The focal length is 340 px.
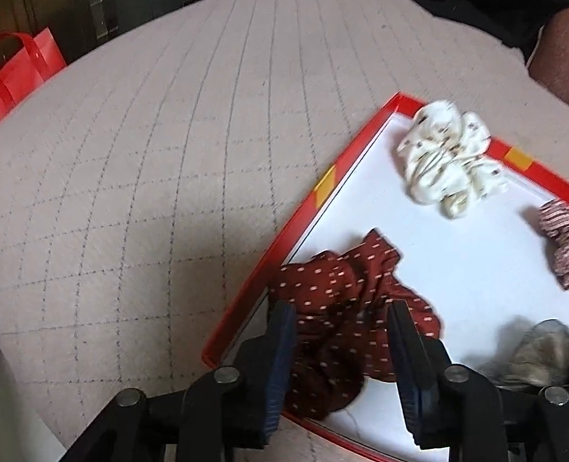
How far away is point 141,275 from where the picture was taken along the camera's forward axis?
0.197 m

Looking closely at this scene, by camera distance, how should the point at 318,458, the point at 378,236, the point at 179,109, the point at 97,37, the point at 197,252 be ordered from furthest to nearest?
the point at 97,37, the point at 179,109, the point at 197,252, the point at 378,236, the point at 318,458

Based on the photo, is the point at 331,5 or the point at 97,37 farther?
the point at 97,37

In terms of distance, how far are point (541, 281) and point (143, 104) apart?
0.384 m

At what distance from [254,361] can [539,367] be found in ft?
0.500

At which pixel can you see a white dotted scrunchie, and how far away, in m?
(447, 159), 0.211 m

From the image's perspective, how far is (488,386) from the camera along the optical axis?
2.55 inches

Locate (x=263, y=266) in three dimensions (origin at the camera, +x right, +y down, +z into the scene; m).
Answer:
(-0.011, 0.018, 0.171)

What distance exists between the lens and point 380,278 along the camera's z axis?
6.38 inches

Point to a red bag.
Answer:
(6, 77)

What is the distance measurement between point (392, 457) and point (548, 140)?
1.276 ft

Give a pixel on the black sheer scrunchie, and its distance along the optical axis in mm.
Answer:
(553,358), 130 mm

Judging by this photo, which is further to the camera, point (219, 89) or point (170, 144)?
point (219, 89)

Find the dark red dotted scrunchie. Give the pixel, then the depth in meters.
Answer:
[346,301], 0.154 meters

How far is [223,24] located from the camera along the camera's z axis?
0.416m

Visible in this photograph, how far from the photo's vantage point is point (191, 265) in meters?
0.201

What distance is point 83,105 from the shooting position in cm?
30.9

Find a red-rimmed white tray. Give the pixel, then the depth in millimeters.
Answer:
(477,263), 198 millimeters

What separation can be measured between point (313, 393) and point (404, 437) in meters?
0.062

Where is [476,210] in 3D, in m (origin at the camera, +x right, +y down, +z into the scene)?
(0.145, -0.016, 0.225)

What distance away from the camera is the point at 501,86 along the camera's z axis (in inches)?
14.39

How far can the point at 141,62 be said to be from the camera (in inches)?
14.04
